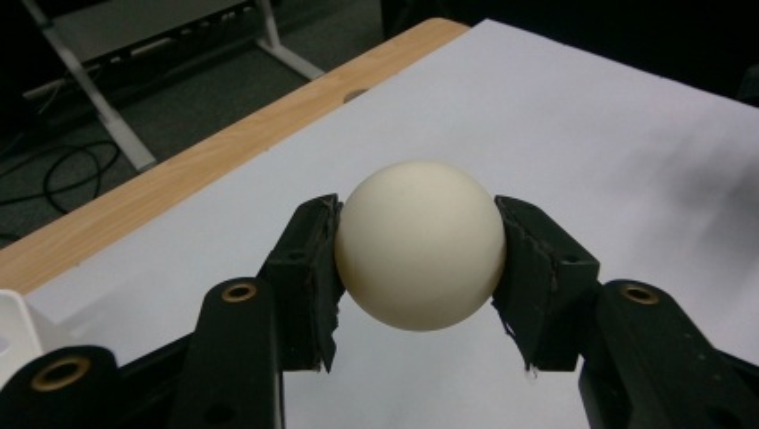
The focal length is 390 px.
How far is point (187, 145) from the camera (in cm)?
140.4
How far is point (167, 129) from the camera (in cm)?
147.0
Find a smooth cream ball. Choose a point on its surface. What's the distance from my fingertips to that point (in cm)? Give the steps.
Where the fingertips would meet: at (412, 240), depth ≈ 11.4 cm
Smooth cream ball: at (419, 240), depth ≈ 8.1 cm
Ahead = object depth − fingertip depth = 8.1 − 11.4 = -3.3 cm
Right of the fingertips ≈ -0.1 cm
Down from the fingertips ≈ -0.2 cm
Distance = √(ahead² + right² + down²) = √((-3.3)² + (-0.1)² + (-0.2)²) = 3.3 cm
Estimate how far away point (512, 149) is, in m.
0.400
